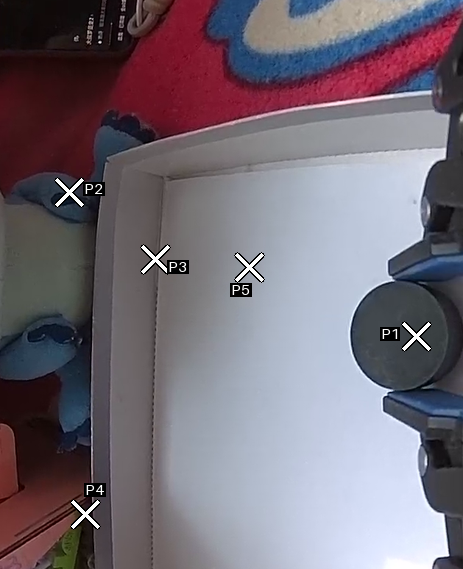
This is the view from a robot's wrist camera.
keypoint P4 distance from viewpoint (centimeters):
24.5
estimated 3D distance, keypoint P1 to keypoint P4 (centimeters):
18.7
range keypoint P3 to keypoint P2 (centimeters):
5.1
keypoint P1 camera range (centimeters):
14.2
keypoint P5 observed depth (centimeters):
21.8
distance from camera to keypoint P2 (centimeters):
24.3
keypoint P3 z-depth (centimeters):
25.2
